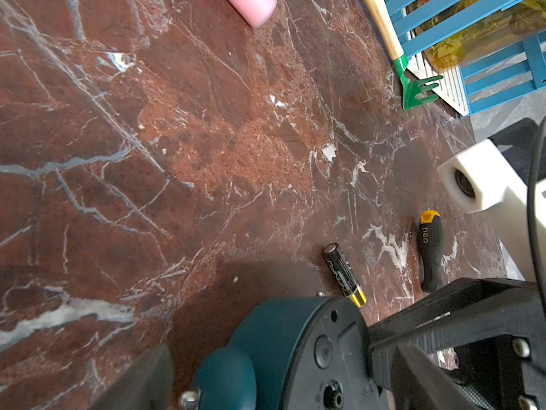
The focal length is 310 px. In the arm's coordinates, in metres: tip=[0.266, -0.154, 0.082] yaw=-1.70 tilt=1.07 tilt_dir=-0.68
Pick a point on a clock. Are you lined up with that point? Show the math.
Clock: pixel (270, 338)
Where the gripper would land if lowered vertically: (170, 348)
Offset right in the picture ≈ 0.027 m
Offset up in the picture ≈ 0.003 m
Picture right, in the arm's axes = (cos(yaw), sin(yaw)) = (cos(-1.70), sin(-1.70)) = (-0.129, -0.992)
Picture up, in the arm's axes = (-sin(yaw), cos(yaw)) = (0.992, -0.129)
Move = offset right × picture right + offset up × picture up = 0.027 × (-0.129, -0.992) + 0.003 × (0.992, -0.129) = (-0.001, -0.027) m
Target = tip + move = (0.266, -0.154) + (-0.001, -0.027) = (0.265, -0.181) m
Distance to move = √((-0.001)² + (-0.027)²) = 0.027 m
Lined up (within 0.02 m)? 0.027 ≥ 0.02, so no
